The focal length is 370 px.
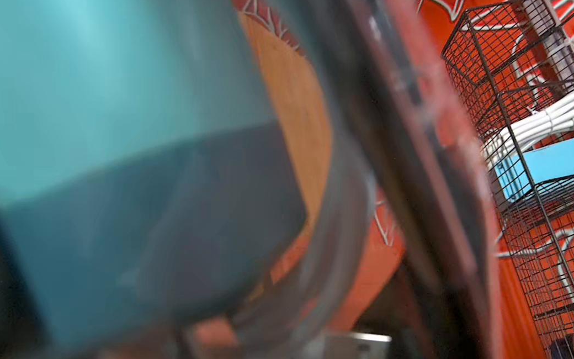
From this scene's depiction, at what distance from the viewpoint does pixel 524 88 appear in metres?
0.510

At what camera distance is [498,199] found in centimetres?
38.0

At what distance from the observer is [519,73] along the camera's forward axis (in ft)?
1.715

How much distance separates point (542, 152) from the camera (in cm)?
36.8
